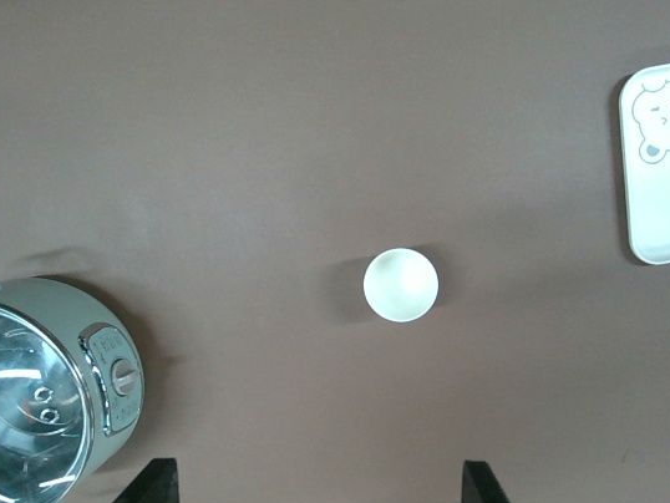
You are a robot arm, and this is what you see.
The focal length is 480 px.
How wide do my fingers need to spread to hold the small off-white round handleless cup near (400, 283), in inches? 3.0 inches
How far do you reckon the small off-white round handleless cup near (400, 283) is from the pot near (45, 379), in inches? 15.9 inches
